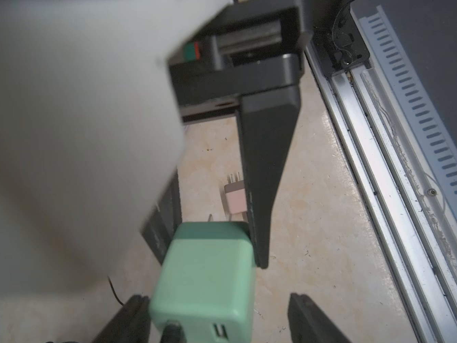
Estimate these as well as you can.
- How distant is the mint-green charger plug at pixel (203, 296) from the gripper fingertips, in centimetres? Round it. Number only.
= 1
